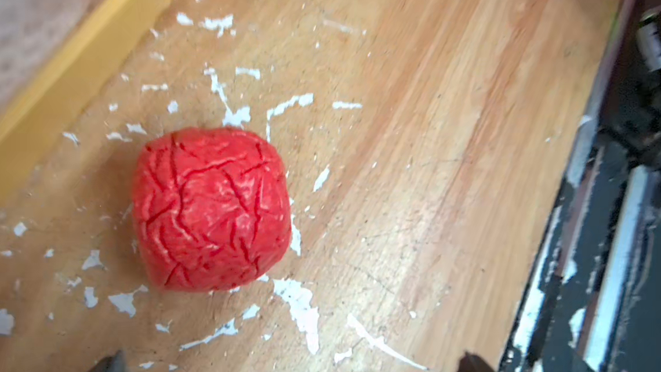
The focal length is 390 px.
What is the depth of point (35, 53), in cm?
13.4
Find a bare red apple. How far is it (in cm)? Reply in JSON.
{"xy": [209, 209], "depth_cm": 13.7}
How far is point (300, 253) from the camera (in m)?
0.208
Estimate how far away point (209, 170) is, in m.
0.141
